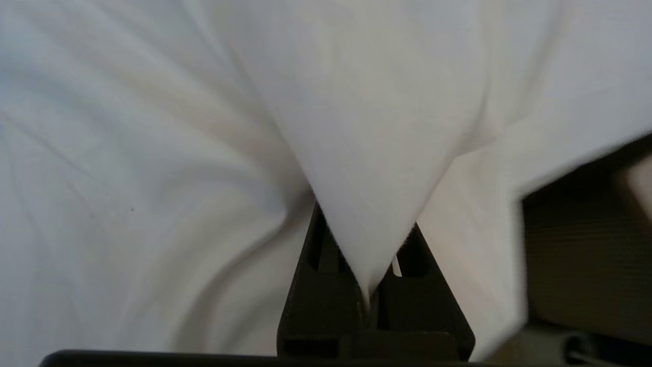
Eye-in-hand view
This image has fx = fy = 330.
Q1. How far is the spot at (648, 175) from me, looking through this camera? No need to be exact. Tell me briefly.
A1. It's 15 inches away.

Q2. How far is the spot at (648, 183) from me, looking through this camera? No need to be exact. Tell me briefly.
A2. It's 15 inches away.

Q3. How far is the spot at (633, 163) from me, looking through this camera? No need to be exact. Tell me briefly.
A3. It's 15 inches away.

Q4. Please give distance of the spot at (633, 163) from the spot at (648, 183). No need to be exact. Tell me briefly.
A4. My estimate is 1 inch.

